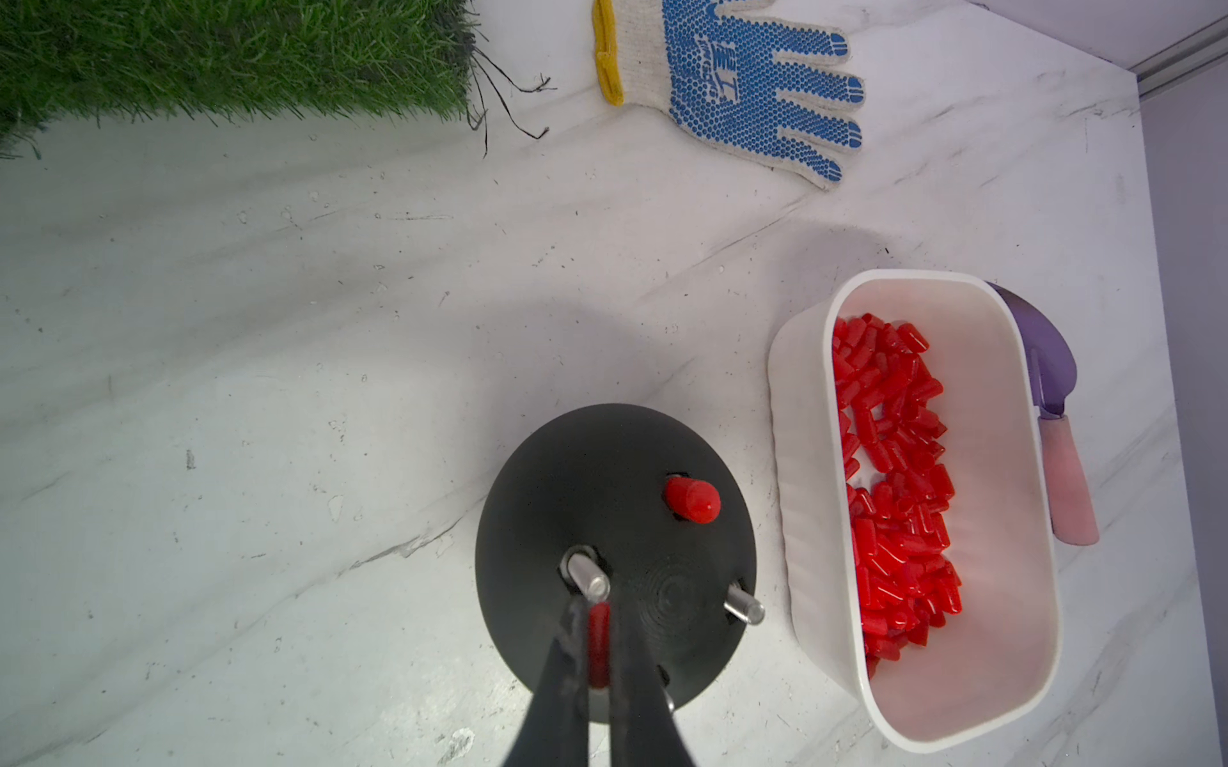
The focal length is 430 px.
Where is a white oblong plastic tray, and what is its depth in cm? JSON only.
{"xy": [961, 685], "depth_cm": 26.5}
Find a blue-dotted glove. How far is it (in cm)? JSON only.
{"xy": [726, 70], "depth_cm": 30.6}
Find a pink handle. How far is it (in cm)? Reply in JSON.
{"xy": [1072, 515], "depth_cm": 34.8}
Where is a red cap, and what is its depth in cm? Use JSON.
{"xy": [692, 499], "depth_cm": 13.4}
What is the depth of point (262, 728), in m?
0.20
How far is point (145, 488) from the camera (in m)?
0.19
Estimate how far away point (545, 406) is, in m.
0.25
